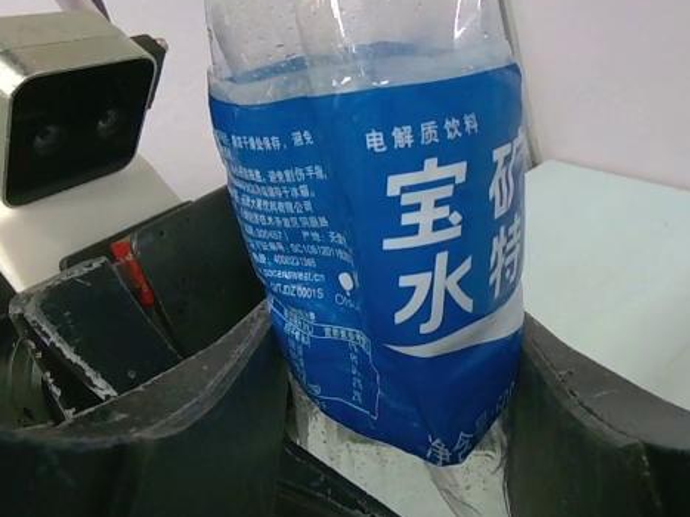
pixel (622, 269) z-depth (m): 0.629
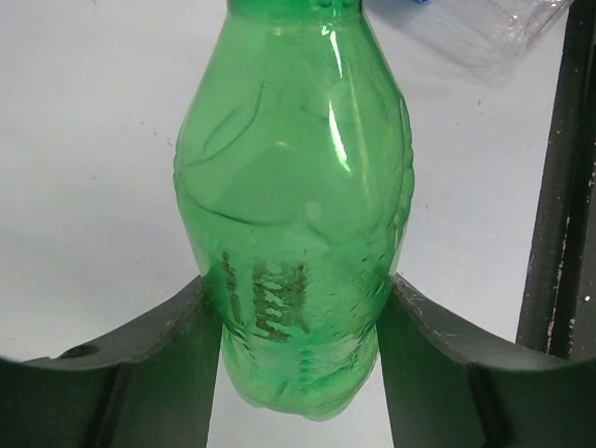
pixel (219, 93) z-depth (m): 0.081
